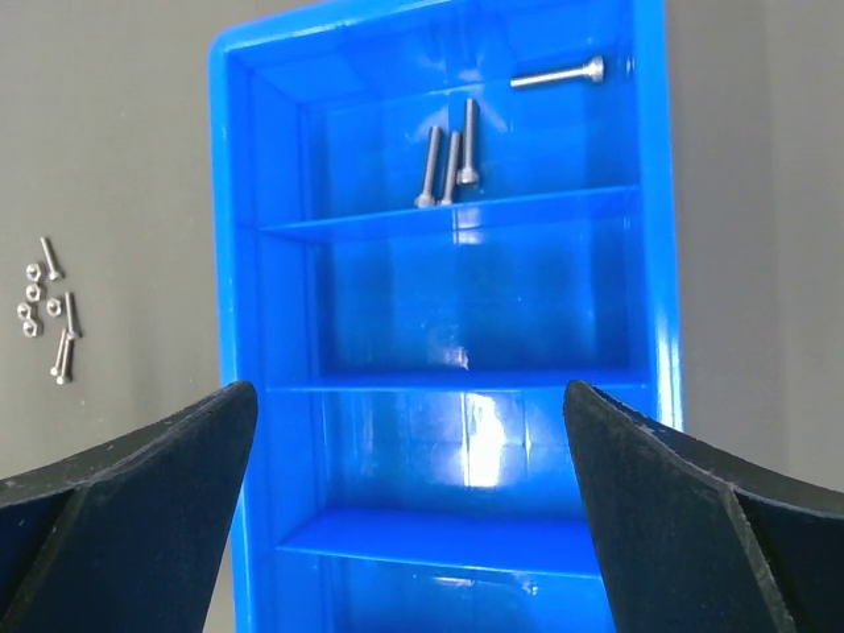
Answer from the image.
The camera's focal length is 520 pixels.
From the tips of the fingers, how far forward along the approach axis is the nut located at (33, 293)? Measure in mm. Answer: Approximately 190 millimeters.
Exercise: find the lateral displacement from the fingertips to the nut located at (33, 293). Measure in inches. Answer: 11.6 inches left.
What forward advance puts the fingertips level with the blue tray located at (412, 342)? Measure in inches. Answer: Approximately 4.1 inches.
